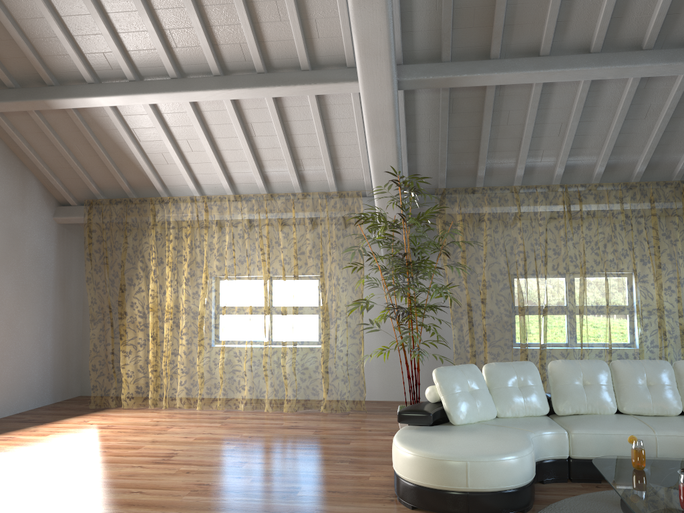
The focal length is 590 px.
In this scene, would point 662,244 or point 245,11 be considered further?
point 662,244

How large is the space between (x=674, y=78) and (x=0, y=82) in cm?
650

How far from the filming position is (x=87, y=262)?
17.2m

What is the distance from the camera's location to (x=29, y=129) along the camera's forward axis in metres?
6.53

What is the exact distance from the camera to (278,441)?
545 centimetres

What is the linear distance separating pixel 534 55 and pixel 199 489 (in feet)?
14.8

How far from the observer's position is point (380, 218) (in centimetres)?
591

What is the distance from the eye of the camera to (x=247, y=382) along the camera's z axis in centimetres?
1444

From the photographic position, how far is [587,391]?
4595mm

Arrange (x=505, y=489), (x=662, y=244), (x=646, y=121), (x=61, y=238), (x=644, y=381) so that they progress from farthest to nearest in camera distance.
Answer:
1. (x=662, y=244)
2. (x=61, y=238)
3. (x=646, y=121)
4. (x=644, y=381)
5. (x=505, y=489)

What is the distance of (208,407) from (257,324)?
2.37m

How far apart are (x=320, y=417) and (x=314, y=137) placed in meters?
3.06

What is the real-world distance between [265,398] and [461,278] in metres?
5.10

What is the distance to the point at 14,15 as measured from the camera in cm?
523

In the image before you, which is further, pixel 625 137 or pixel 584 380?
pixel 625 137

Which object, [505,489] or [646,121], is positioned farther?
[646,121]

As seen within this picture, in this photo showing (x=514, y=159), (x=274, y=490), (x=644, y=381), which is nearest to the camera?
(x=274, y=490)

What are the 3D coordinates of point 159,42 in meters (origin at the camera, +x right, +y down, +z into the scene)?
(-1.64, -1.92, 5.31)

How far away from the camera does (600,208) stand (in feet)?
38.2

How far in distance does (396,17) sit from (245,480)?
12.6 ft

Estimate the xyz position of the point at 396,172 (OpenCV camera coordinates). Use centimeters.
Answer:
(49, -76, 535)

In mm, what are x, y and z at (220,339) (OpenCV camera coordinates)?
(-3169, 2174, 15483)

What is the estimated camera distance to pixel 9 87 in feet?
19.4
